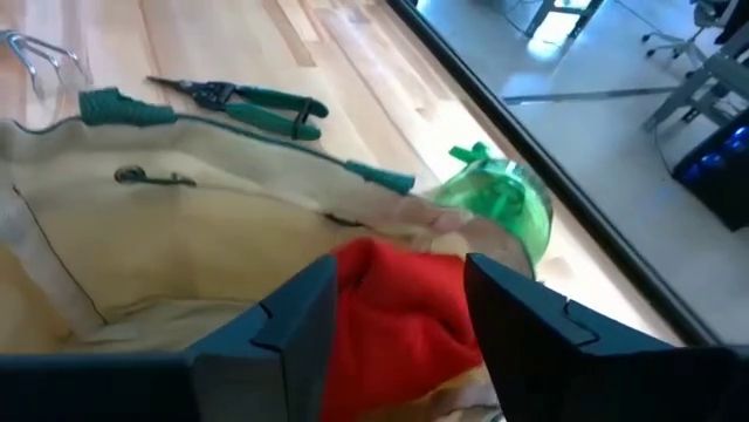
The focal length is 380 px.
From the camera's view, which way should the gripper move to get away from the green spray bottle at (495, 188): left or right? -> left
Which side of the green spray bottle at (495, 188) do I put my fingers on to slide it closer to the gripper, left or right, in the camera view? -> right
